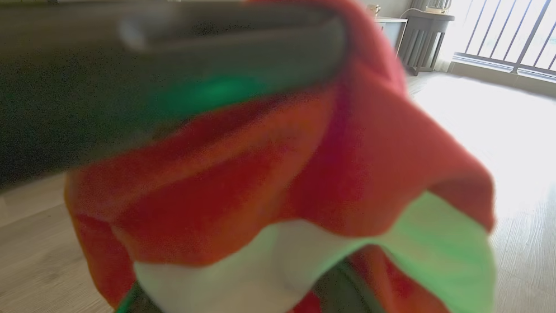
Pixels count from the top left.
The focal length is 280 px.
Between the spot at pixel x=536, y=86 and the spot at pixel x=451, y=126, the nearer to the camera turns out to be the spot at pixel x=451, y=126.
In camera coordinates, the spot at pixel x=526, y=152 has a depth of 4.9 feet.
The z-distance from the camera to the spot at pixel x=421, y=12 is 8.1 feet.
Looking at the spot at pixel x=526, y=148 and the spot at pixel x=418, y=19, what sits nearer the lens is the spot at pixel x=526, y=148.
